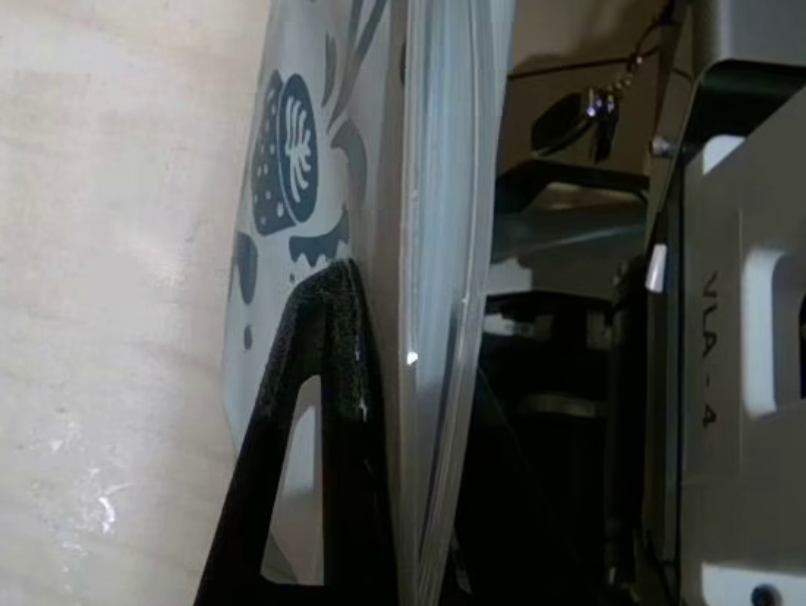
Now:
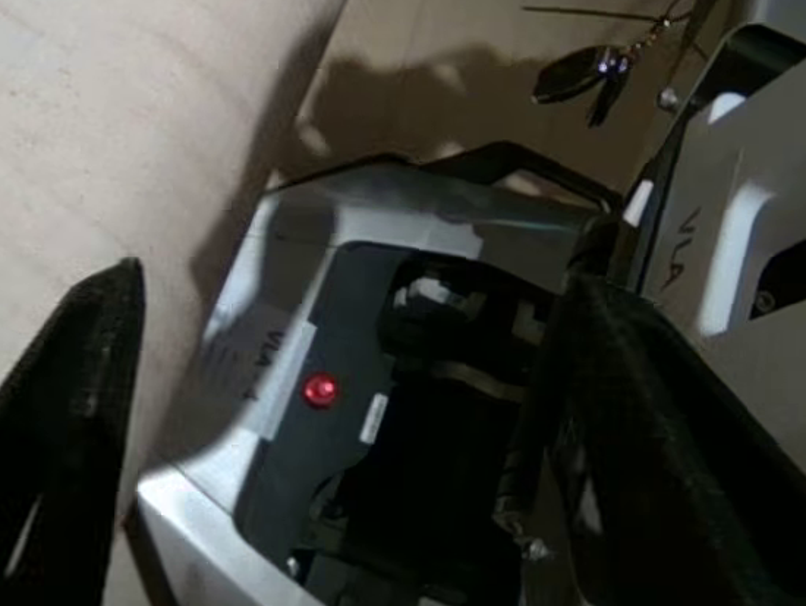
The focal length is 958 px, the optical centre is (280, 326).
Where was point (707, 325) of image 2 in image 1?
[753, 403]
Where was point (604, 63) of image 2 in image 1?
[591, 107]
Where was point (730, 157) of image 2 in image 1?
[732, 217]
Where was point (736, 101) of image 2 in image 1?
[727, 148]
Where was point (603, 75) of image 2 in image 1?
[593, 119]
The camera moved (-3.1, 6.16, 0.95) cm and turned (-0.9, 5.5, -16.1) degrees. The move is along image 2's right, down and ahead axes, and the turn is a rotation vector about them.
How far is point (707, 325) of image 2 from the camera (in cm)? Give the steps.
Same point in image 1: (753, 403)
Lens distortion: small
With the camera's turn undone = (753, 403) rotated by (0.9, -5.5, 16.1) degrees = (608, 496)
Shift in y = 496 - 325 = 171 px
Pixels from centre = 496 - 326 = 170 px
Depth = (focal length * move down - pixels from centre * move ahead) / shift = (958 * 6.16 - 170 * 0.95) / 171 = (5901.28 - 161.5) / 171 = 5739.78 / 171 = 33.6 cm
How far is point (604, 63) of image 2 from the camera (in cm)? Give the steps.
Same point in image 1: (591, 107)
Lens distortion: small
With the camera's turn undone = (591, 107) rotated by (0.9, -5.5, 16.1) degrees = (543, 178)
Shift in y = 178 - 63 = 115 px
Pixels from centre = 178 - 326 = -148 px
Depth = (focal length * move down - pixels from centre * move ahead) / shift = (958 * 6.16 - (-148) * 0.95) / 115 = (5901.28 - (-140.6)) / 115 = 6041.88 / 115 = 52.5 cm
